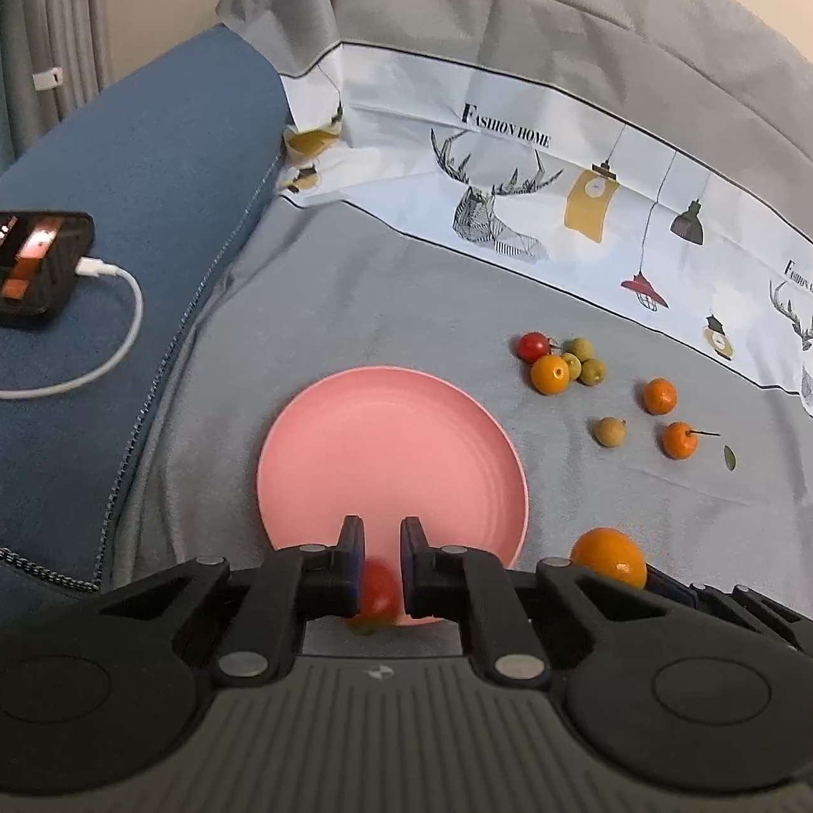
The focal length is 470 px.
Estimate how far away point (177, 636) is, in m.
0.065
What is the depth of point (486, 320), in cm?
46.0
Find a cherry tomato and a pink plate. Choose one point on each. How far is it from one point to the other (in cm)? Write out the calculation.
Cherry tomato: pixel (531, 345), depth ≈ 43.3 cm
Pink plate: pixel (384, 445), depth ≈ 36.0 cm
Difference across the image ≈ 16.7 cm
Depth difference = 43.3 - 36.0 = 7.3 cm
Distance = √(difference across the image² + depth difference²) = √(16.7² + 7.3²) = 18.2 cm
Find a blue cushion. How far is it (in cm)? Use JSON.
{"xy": [169, 160], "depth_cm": 29.0}
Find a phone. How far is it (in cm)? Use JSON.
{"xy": [22, 260], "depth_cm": 18.4}
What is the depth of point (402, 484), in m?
0.348
